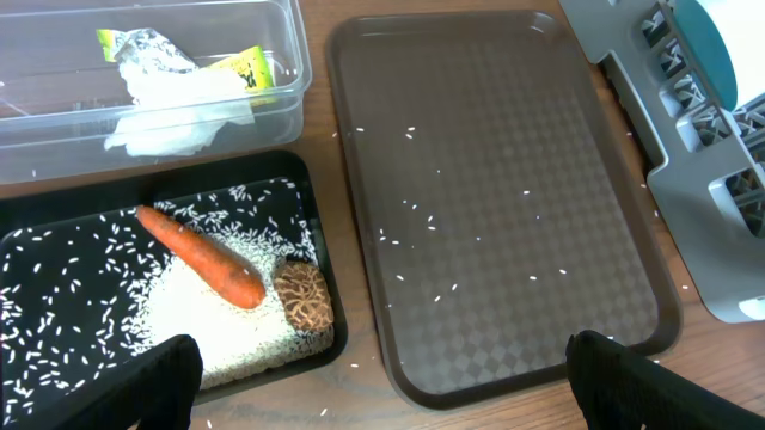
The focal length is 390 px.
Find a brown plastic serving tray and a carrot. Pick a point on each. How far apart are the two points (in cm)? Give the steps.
Brown plastic serving tray: at (514, 260), depth ≈ 38.0 cm
Carrot: at (219, 269), depth ≈ 31.0 cm
Gap across the image ≈ 25.9 cm
Depth gap = 38.0 − 31.0 = 7.0 cm
Total distance = √(gap across the image² + depth gap²) = √(25.9² + 7.0²) = 26.8 cm
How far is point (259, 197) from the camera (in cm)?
36.1
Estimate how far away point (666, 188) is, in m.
0.416
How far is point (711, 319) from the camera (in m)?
0.396
